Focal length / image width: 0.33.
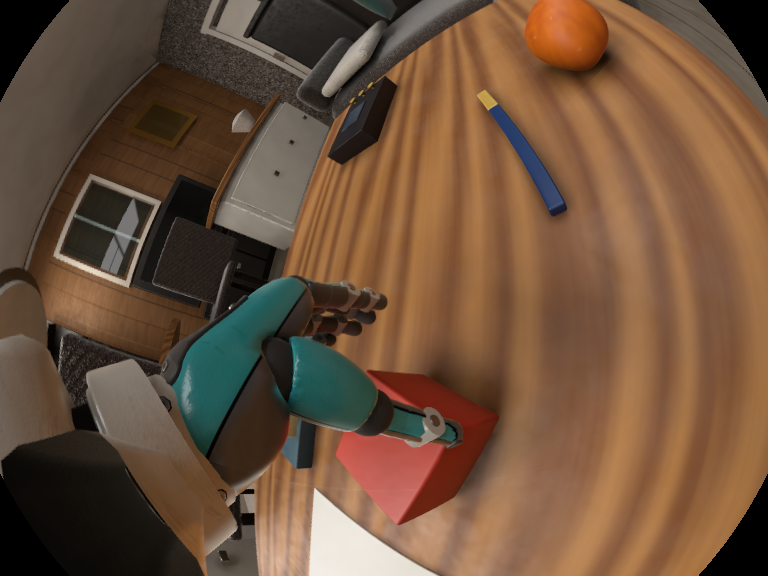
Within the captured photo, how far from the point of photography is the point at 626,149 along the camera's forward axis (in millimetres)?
98

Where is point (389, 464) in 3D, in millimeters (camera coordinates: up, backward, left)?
(-92, -112, -3)

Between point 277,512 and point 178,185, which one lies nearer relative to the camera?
point 277,512

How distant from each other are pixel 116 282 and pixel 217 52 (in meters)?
3.038

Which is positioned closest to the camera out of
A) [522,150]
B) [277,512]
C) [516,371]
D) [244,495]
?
[516,371]

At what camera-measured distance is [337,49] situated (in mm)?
1317

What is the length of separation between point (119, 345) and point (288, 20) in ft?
10.879

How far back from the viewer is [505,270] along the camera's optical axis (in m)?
0.156

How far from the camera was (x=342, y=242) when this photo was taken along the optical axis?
1.112ft

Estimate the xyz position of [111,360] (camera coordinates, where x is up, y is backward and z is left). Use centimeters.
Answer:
(-16.0, -31.9, 60.1)

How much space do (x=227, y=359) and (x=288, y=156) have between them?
7.315 feet

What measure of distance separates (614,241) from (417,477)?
0.164 m

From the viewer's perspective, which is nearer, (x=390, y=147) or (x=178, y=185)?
(x=390, y=147)

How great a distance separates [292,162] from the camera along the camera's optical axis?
1.852 meters

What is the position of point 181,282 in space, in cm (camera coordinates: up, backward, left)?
(3.5, -127.5, 128.2)

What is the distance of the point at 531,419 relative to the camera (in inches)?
4.51

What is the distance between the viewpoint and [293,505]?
25.5 cm

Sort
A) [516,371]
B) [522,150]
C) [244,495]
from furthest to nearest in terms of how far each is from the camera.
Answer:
[244,495] → [522,150] → [516,371]

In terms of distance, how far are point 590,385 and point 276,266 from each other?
248.9 centimetres

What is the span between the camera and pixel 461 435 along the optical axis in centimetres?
8.0

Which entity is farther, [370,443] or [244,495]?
[244,495]

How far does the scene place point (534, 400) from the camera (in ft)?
0.385

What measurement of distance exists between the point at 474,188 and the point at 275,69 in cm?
371.8
